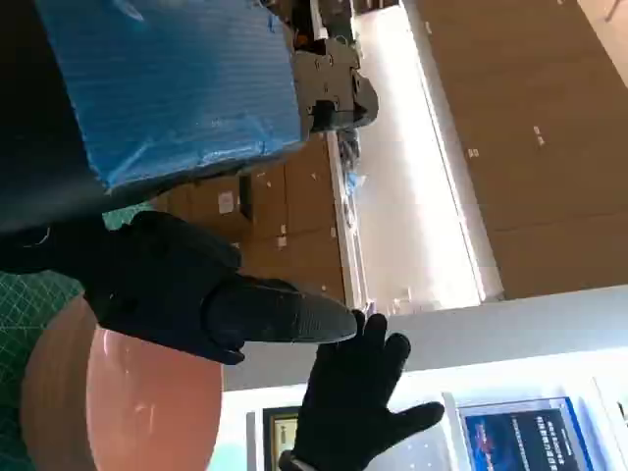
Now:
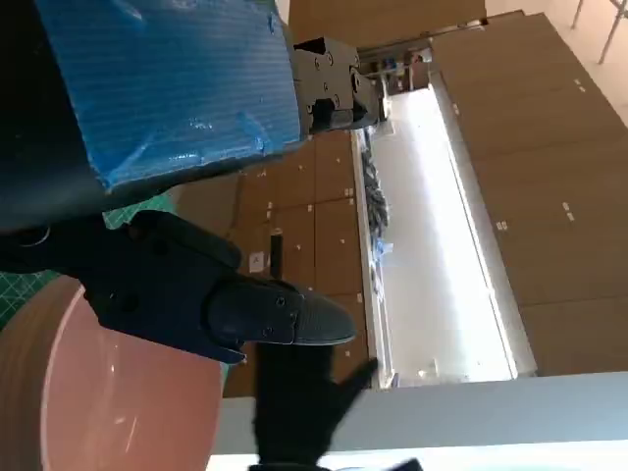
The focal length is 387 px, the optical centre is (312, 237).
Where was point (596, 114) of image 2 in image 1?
[571, 29]
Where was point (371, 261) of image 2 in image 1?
[343, 195]
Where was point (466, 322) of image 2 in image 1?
[438, 250]
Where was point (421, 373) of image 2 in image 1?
[396, 301]
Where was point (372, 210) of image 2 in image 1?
[343, 142]
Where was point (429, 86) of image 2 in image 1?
[399, 3]
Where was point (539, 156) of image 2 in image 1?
[512, 78]
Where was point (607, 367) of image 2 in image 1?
[567, 285]
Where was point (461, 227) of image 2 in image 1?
[433, 155]
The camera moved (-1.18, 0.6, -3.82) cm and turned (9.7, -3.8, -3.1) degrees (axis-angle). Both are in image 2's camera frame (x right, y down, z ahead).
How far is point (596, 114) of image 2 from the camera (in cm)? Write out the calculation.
In image 1: (571, 29)
Lens distortion: small
Without the rotation = (571, 29) rotated by (-9.7, 3.8, 3.1) degrees = (599, 114)
Shift in x = 599 - 596 = 3 px, too small to triangulate
Depth by eye ≈ 221.7 cm
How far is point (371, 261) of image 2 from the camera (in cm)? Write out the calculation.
In image 1: (343, 195)
Lens distortion: small
Without the rotation = (343, 195) rotated by (-9.7, 3.8, 3.1) degrees = (369, 263)
Shift in x = 369 - 371 = -2 px, too small to triangulate
Depth by eye ≈ 210.0 cm
